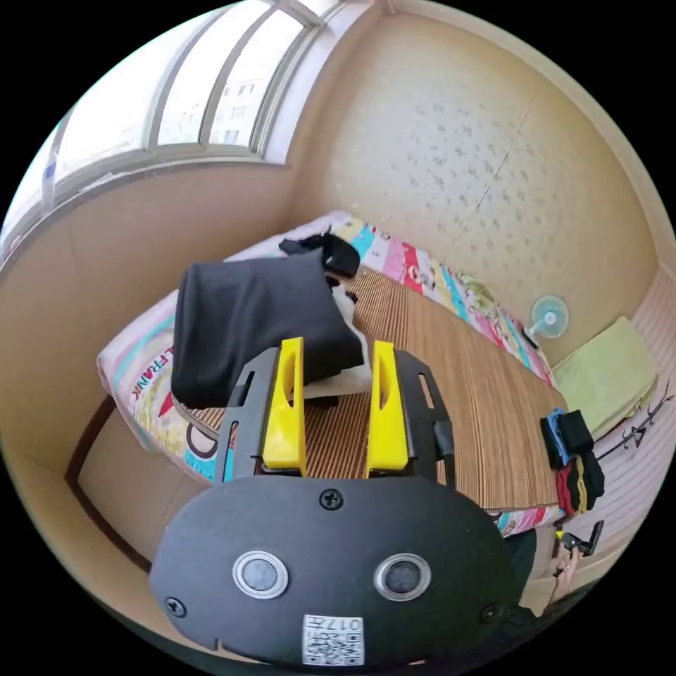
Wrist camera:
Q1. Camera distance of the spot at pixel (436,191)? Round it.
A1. Estimated at 41 in.

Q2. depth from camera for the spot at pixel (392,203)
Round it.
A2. Roughly 47 in from the viewpoint.

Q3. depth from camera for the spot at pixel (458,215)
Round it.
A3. Around 43 in.

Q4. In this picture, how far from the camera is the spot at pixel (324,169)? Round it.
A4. Estimated at 46 in.

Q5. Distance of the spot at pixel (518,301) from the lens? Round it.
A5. It's about 49 in away.

